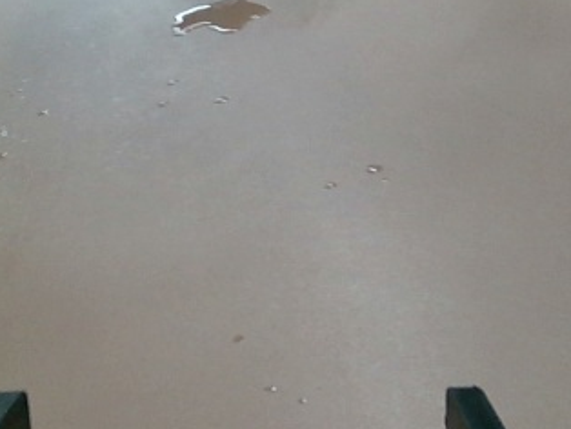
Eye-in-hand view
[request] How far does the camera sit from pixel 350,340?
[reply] 0.360 m.
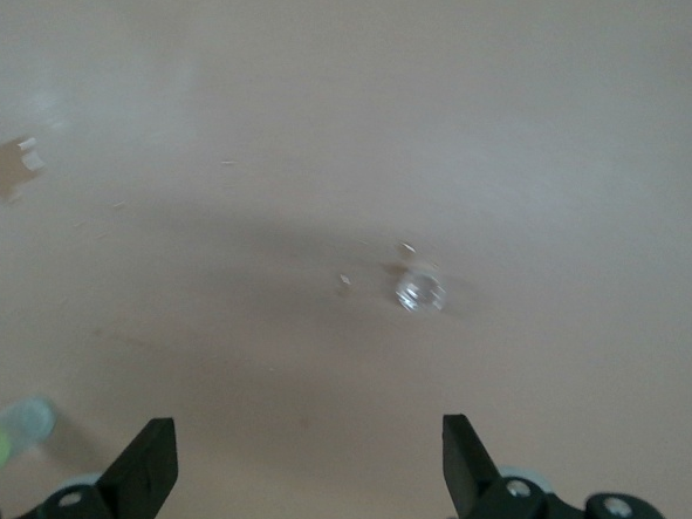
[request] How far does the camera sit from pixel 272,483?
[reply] 0.663 m.
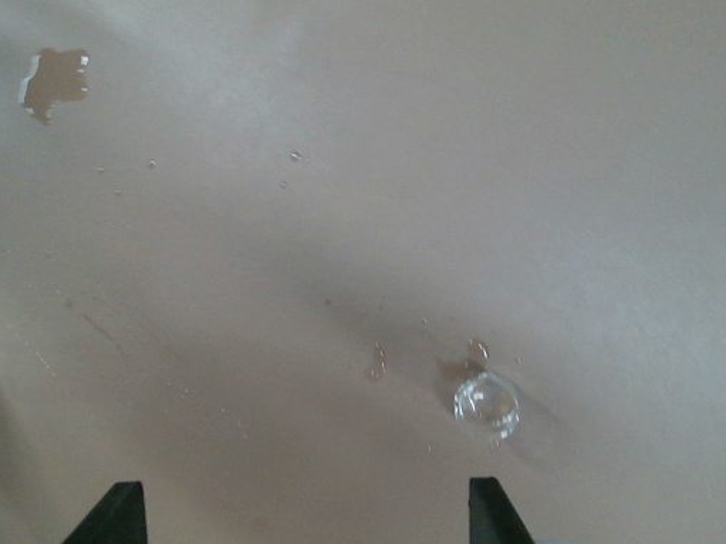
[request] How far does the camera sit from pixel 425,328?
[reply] 0.512 m.
